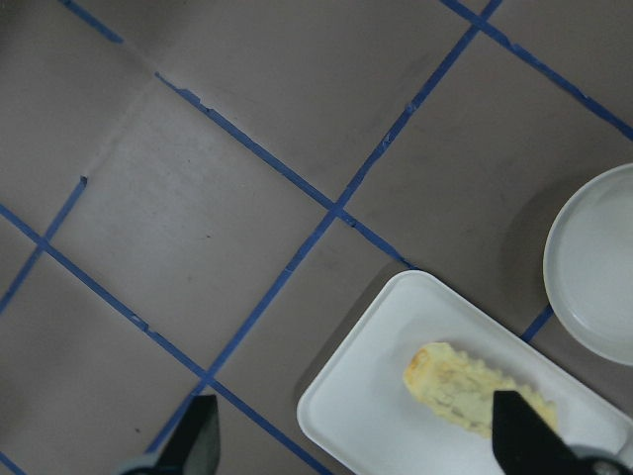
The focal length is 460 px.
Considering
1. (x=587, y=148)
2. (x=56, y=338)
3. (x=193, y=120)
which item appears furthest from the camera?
(x=56, y=338)

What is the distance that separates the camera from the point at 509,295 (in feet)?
1.546

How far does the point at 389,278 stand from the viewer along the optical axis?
1.592 feet

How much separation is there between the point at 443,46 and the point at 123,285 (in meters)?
0.432

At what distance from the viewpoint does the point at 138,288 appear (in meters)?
0.520

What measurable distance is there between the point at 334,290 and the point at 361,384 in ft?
0.343

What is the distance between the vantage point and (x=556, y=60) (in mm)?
455

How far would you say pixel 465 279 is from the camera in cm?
47.6

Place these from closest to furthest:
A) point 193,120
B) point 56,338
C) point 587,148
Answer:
point 587,148 → point 193,120 → point 56,338

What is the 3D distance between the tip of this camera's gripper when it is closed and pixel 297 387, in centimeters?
36.0

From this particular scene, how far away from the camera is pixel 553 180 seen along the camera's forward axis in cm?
46.1

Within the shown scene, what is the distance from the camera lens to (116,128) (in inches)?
20.26

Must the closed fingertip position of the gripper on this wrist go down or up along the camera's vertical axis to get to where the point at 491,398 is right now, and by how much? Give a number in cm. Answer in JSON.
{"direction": "down", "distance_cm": 9.5}

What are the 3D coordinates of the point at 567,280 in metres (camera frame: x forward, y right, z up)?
(0.457, 0.247, -0.043)

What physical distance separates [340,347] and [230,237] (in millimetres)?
168

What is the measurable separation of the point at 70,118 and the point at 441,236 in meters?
0.432

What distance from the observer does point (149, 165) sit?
51.1 centimetres

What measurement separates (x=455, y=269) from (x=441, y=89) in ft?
0.607

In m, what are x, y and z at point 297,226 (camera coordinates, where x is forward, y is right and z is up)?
(0.495, -0.023, 0.012)

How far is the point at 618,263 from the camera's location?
0.452 metres

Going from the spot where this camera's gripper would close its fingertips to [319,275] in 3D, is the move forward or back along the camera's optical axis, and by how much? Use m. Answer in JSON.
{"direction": "forward", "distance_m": 0.334}

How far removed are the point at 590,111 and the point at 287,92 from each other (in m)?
0.306

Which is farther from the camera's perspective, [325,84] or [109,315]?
[109,315]

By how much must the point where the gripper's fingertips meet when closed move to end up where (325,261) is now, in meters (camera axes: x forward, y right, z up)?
(0.332, -0.004, 0.032)

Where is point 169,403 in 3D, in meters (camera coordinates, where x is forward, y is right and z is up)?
(0.523, -0.169, -0.188)

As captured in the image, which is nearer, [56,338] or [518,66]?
[518,66]

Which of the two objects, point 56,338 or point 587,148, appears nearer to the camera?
point 587,148
